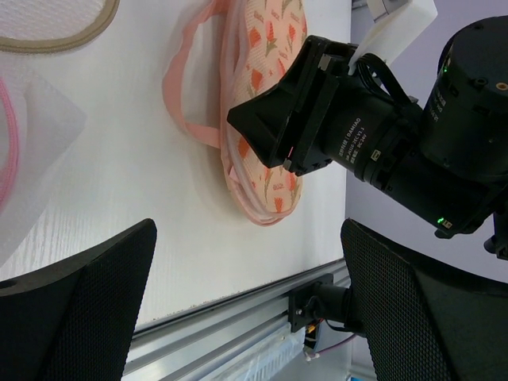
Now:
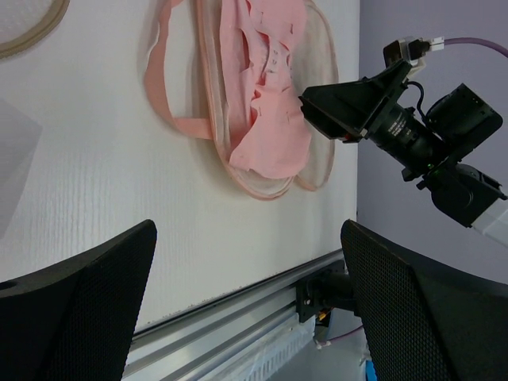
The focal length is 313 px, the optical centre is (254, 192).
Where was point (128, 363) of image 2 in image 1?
[132, 358]
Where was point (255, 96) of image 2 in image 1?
hidden
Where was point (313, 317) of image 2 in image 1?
[303, 328]
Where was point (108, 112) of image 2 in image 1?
[130, 112]
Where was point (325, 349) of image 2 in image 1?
[313, 362]
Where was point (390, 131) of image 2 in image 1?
moved
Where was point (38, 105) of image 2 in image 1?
[71, 99]
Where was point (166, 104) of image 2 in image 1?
[181, 109]
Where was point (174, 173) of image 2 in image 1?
[184, 175]
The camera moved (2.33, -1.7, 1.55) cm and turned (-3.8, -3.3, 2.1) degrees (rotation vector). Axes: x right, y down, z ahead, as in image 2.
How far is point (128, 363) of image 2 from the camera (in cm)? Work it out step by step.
In image 1: (132, 358)
Lens distortion: small
Without the rotation = (132, 358) rotated by (3.8, 3.3, -2.1) degrees = (161, 333)
Disparity in x = 161 - 128 = 33 px
Pixels from centre = 161 - 254 = -93 px
Depth = (focal length * move right - pixels from centre * move ahead) / disparity = (313 * 2.33 - (-93) * 1.55) / 33 = (729.29 - (-144.15)) / 33 = 873.44 / 33 = 26.5 cm
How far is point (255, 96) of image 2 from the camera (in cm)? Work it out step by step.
In image 1: hidden, so can't triangulate
Estimated depth: about 34.0 cm
